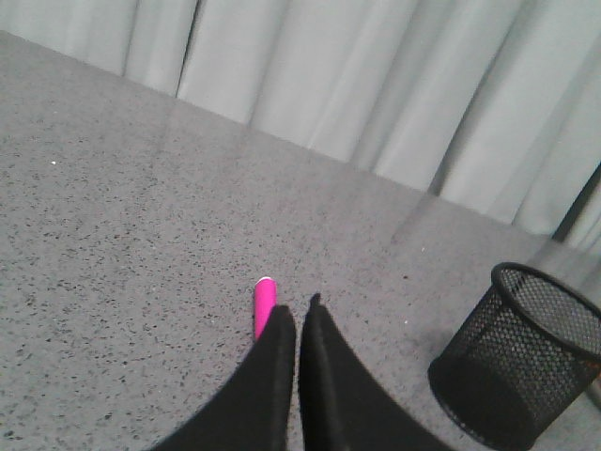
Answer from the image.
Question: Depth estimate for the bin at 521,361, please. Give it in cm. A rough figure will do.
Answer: 28

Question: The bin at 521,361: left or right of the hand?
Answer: right

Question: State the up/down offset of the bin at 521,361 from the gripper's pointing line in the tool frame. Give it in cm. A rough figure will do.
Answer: down: 12

